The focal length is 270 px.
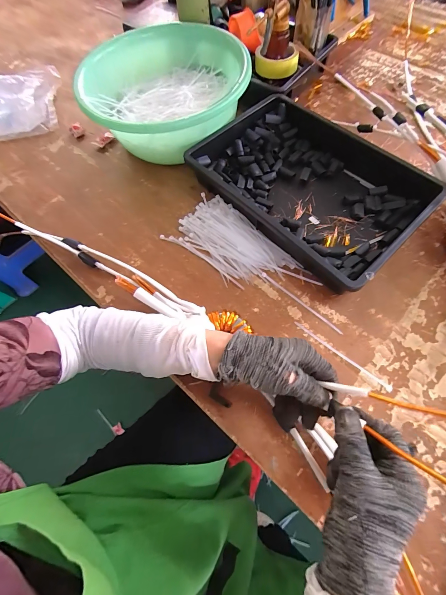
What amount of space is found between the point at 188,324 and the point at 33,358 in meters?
0.159

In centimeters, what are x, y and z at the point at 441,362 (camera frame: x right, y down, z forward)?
(29.5, 8.5, 34.9)

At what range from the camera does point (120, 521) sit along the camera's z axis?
0.389m

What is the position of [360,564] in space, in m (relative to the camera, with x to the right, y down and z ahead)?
(0.098, 0.187, 0.195)

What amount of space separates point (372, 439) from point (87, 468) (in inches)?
18.50

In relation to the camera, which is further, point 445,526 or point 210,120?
point 210,120

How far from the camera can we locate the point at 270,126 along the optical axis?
0.504 m

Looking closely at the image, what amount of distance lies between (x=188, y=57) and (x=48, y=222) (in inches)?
17.85

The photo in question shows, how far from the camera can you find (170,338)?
30.6 cm

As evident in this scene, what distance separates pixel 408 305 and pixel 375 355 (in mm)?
96

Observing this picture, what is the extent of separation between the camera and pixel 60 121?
635 mm

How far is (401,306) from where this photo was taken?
0.385m

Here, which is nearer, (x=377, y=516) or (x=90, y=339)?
(x=377, y=516)

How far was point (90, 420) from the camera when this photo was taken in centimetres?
111.4

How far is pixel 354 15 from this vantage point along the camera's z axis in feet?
2.184

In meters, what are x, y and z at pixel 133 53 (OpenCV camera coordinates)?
(-0.179, -0.501, 0.540)

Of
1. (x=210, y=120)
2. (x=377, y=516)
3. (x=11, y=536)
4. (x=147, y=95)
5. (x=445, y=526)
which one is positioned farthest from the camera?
(x=147, y=95)

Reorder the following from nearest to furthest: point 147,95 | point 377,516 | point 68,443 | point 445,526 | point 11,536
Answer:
point 377,516 → point 11,536 → point 445,526 → point 147,95 → point 68,443

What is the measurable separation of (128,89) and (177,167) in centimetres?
19.5

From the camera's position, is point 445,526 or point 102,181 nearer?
point 445,526

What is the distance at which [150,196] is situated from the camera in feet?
1.701

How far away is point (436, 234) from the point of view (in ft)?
1.391

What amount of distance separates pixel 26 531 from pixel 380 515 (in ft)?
0.865
